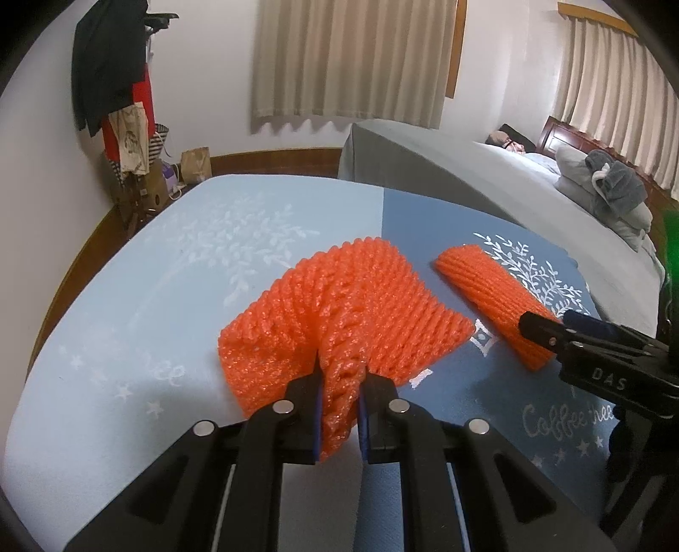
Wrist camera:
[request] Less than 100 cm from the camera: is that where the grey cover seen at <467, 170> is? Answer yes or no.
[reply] Yes
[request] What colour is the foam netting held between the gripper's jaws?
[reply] Bright orange
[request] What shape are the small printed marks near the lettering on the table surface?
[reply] Stars
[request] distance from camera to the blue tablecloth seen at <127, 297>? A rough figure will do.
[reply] Approx. 16 cm
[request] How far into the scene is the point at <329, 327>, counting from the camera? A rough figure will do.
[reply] Approx. 11 cm
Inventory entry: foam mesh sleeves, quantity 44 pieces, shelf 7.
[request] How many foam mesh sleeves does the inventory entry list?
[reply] 44 pieces
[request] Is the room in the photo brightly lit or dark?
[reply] Brightly lit
